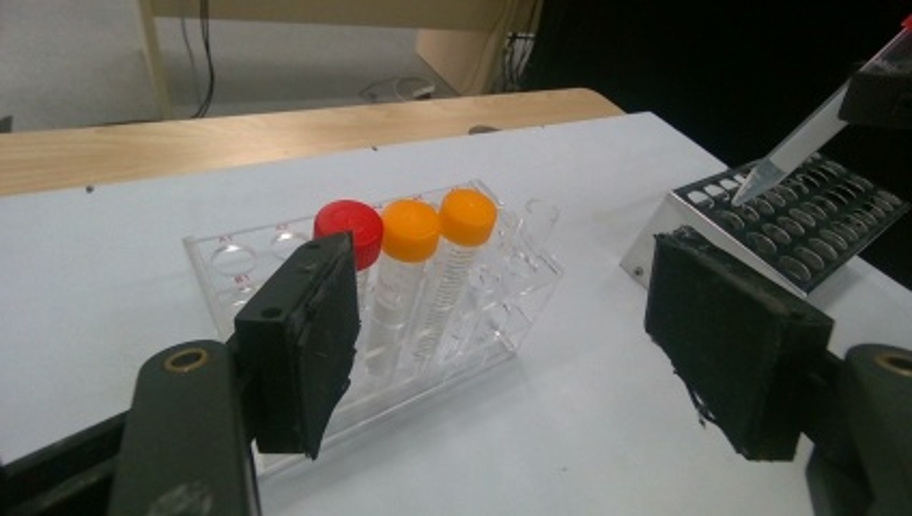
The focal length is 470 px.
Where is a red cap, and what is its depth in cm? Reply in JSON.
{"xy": [347, 216], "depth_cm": 14.1}
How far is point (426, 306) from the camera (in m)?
0.199
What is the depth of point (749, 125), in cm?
102.3
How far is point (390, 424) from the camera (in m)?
0.233
